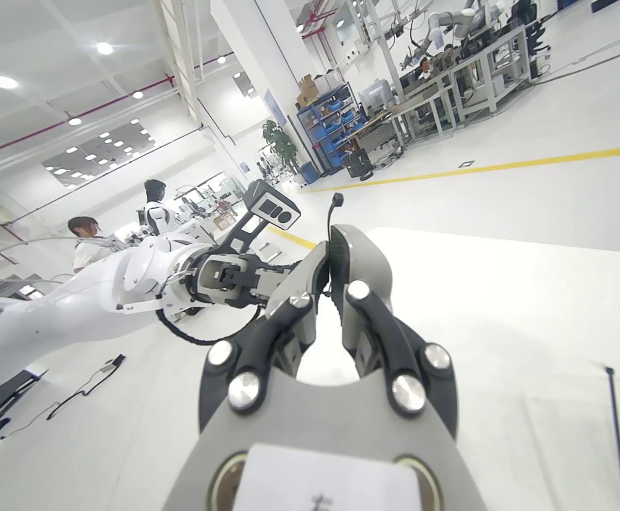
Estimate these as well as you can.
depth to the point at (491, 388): 25 cm.
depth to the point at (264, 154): 615 cm.
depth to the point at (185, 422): 139 cm.
